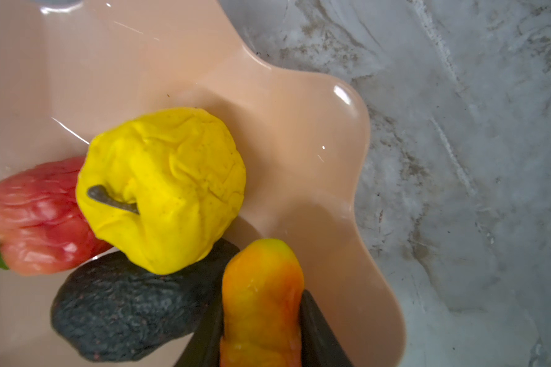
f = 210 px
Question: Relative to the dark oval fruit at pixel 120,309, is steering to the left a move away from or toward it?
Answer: toward

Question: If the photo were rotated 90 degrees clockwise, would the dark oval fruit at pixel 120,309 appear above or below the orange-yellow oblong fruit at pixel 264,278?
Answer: above

